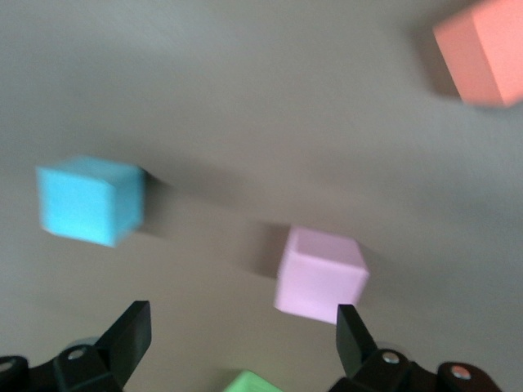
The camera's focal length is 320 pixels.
Q: If the camera pans right, does the small matte light blue cube seen at (91, 196) leave the frame earlier or later than whatever is at the centre right now?
A: earlier
Q: To move the view from the pink block seen at (324, 273) over to the small matte light blue cube seen at (91, 196), should the frame pan right or left?
A: left
Q: Are both of these false from the camera's view: 'the pink block seen at (324, 273) is right of the gripper' and 'the gripper is left of the pink block seen at (324, 273)'?
A: no
